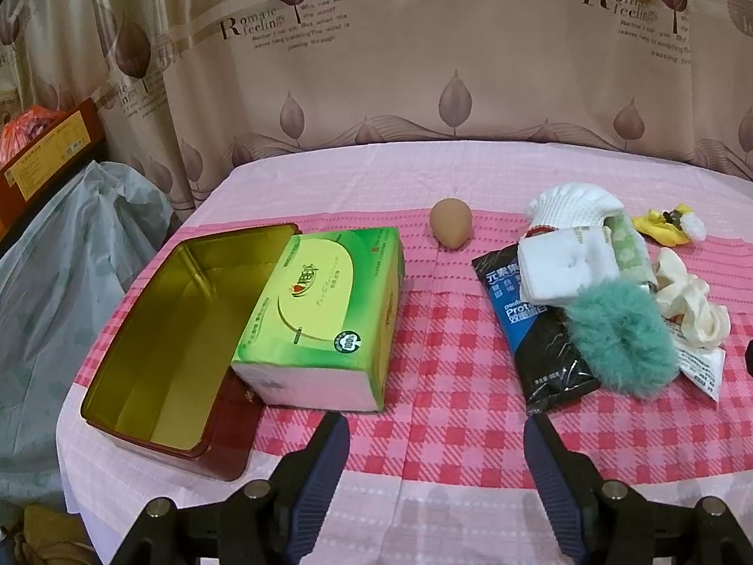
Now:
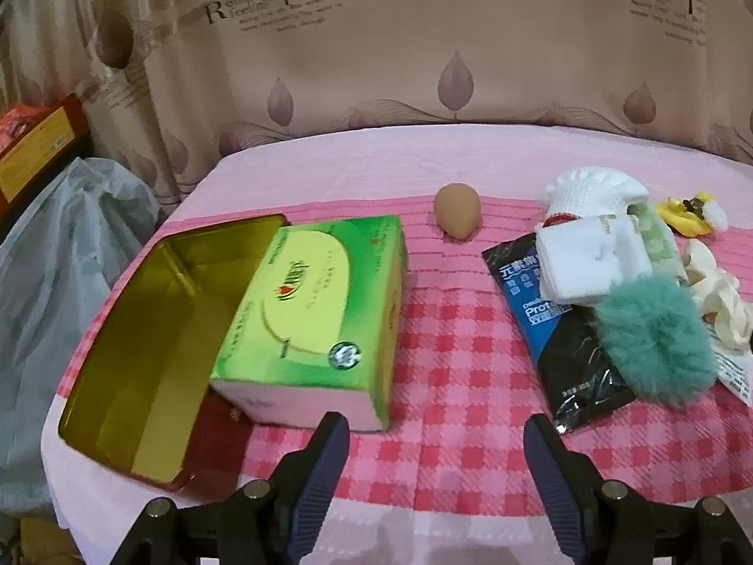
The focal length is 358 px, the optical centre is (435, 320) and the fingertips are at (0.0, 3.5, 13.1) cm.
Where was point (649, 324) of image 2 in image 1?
[613, 322]
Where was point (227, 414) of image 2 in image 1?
[243, 394]
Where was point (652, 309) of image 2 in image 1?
[614, 309]
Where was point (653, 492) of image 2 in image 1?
[618, 473]
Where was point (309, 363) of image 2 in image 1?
[318, 348]
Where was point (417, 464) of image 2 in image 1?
[407, 440]
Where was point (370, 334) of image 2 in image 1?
[369, 327]
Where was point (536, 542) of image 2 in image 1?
[510, 512]
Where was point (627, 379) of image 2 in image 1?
[595, 372]
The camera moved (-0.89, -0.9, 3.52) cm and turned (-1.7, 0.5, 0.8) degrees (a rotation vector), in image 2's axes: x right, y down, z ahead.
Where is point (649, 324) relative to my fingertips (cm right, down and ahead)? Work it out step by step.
Match in image 1: (613, 322)
Lens distortion: too large to triangulate
Depth by eye ≈ 18.0 cm
Right of the camera ≈ 12.4 cm
Down from the camera ≈ 0.2 cm
Offset = (right, down, depth) − fingertips = (12.4, 0.2, 18.0) − (0.0, 3.5, 13.1) = (12.4, -3.3, 4.9) cm
If I closed now, would that point be between the fingertips? no
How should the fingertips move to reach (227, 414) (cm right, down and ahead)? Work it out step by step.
Match in image 1: (243, 394)
Lens distortion: too large to triangulate
Depth by eye ≈ 18.3 cm
Right of the camera ≈ -12.4 cm
Down from the camera ≈ 5.6 cm
Offset = (right, down, depth) − fingertips = (-12.4, 5.6, 18.3) − (0.0, 3.5, 13.1) = (-12.4, 2.1, 5.2) cm
If I closed now, would that point be between the fingertips? no
